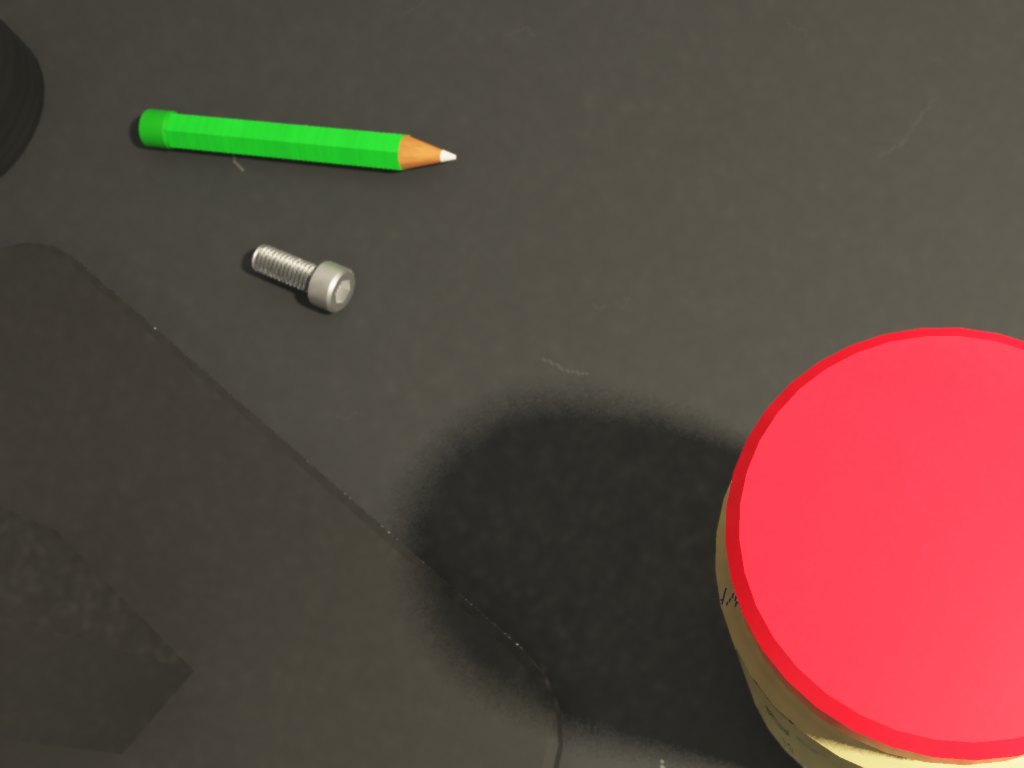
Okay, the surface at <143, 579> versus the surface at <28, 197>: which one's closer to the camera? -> the surface at <143, 579>
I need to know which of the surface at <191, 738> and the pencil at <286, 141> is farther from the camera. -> the pencil at <286, 141>
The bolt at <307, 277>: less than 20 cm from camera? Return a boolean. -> false
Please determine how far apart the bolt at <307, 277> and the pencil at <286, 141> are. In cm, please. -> about 4.2 cm
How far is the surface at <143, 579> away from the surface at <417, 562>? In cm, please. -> about 7.0 cm
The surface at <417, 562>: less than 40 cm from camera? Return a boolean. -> true
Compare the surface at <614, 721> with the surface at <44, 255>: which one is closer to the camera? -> the surface at <614, 721>
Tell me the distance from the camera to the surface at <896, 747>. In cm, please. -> about 15.9 cm
